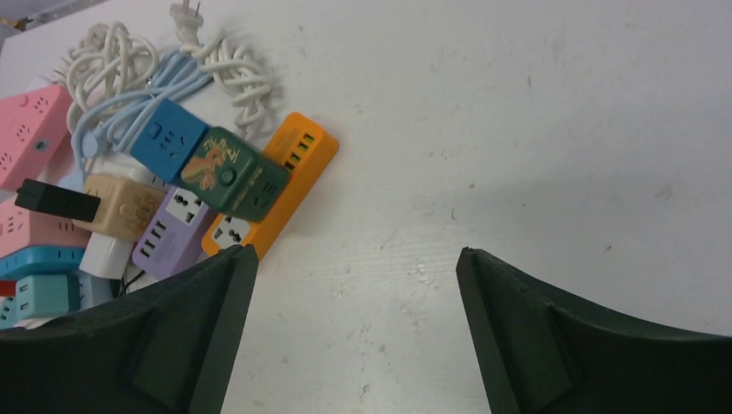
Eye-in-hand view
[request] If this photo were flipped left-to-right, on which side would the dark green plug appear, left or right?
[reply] right
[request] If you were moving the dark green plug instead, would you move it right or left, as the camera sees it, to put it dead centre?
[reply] right
